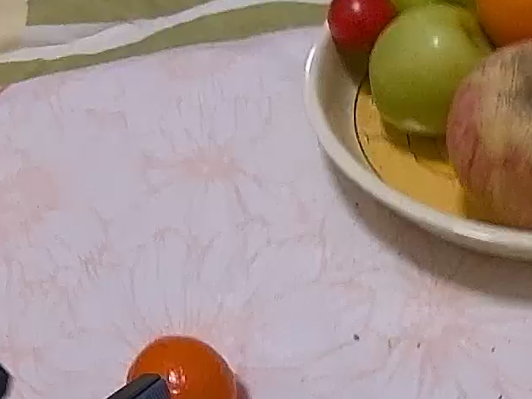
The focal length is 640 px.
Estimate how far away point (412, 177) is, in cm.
25.7
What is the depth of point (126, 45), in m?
0.69
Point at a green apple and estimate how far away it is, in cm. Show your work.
Location: (427, 48)
Edge pixels: (389, 123), (456, 6)
Size in the image = √((456 − 389)² + (123 − 6)²) = 135 px
Physical size ≈ 5.5 cm
Distance from the camera = focal length × physical size ÷ size in the image = 640 × 5.5 ÷ 135 = 26.1 cm
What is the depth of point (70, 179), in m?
0.29
